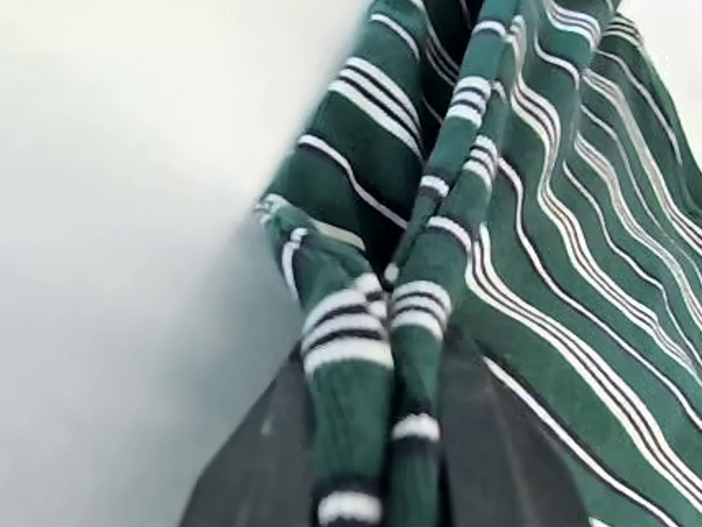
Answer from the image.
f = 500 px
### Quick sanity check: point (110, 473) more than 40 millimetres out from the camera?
yes

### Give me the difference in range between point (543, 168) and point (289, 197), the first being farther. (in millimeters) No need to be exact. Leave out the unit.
47

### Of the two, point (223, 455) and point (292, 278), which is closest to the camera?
point (223, 455)

